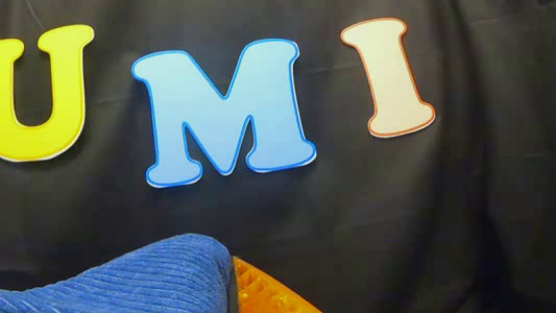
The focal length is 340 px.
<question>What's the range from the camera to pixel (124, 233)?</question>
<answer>603 mm</answer>
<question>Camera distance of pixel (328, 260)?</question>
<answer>712 mm</answer>
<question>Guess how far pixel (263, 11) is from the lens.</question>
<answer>661 mm</answer>
